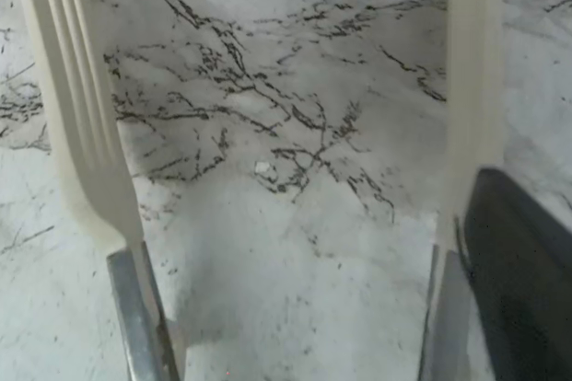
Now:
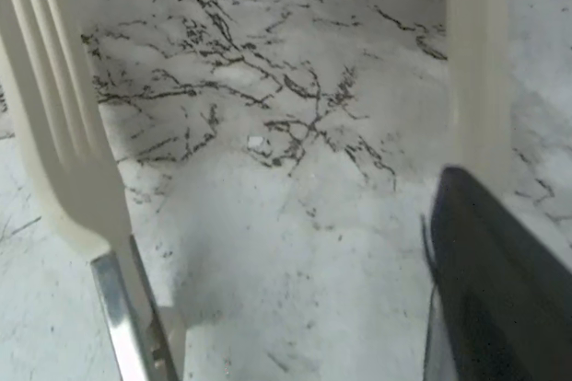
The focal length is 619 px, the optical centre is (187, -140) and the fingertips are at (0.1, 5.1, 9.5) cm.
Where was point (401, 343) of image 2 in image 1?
[394, 374]
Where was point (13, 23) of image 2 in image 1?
[51, 28]
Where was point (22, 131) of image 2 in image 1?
[54, 129]
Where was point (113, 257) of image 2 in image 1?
[129, 254]
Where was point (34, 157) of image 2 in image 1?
[65, 152]
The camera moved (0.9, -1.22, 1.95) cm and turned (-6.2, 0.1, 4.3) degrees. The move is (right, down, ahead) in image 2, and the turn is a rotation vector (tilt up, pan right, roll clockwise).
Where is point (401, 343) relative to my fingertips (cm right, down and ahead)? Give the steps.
Match in image 1: (394, 374)
Lens distortion: small
With the camera's turn undone = (394, 374) rotated by (6.2, -0.1, -4.3) degrees = (410, 255)
Shift in y = 255 - 343 = -88 px
Pixels from centre = 255 - (-140) = 395 px
Depth = (focal length * move down - pixels from centre * move ahead) / shift = (619 * (-1.22) - 395 * 1.95) / (-88) = (-755.18 - 770.25) / (-88) = -1525.43 / (-88) = 17.3 cm
Right of the camera: about 6.0 cm
Down from the camera: about 12.6 cm
From the fingertips = (right, down, depth) - fingertips = (6.0, 12.6, 17.3) - (0.1, 5.1, 9.5) = (5.9, 7.5, 7.8) cm
Between the fingers? no
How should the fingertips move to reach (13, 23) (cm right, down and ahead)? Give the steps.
Match in image 1: (51, 28)
Lens distortion: small
With the camera's turn undone = (51, 28) rotated by (6.2, -0.1, -4.3) degrees = (63, -33)
Shift in y = -33 - 23 = -56 px
Pixels from centre = -33 - (-140) = 107 px
Depth = (focal length * move down - pixels from centre * move ahead) / shift = (619 * (-1.22) - 107 * 1.95) / (-56) = (-755.18 - 208.65) / (-56) = -963.83 / (-56) = 17.2 cm
Right of the camera: about -4.8 cm
Down from the camera: about 4.2 cm
From the fingertips = (right, down, depth) - fingertips = (-4.8, 4.2, 17.2) - (0.1, 5.1, 9.5) = (-4.9, -0.9, 7.7) cm
Between the fingers? no
